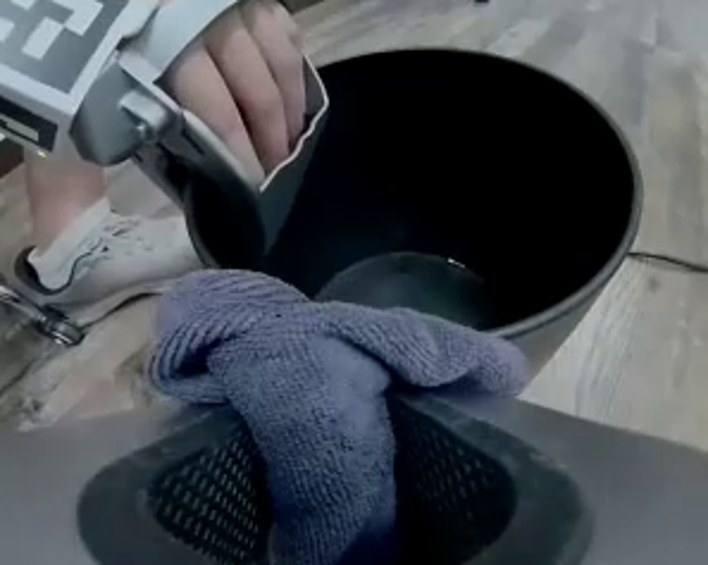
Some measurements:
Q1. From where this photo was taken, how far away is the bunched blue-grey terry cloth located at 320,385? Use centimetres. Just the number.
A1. 8.2

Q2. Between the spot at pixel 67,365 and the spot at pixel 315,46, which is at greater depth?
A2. spot at pixel 315,46

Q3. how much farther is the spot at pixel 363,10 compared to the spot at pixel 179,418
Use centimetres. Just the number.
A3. 97.1

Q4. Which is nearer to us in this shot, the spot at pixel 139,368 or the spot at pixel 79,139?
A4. spot at pixel 79,139

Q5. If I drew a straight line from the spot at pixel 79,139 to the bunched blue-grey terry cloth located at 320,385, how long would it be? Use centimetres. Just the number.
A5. 13.6

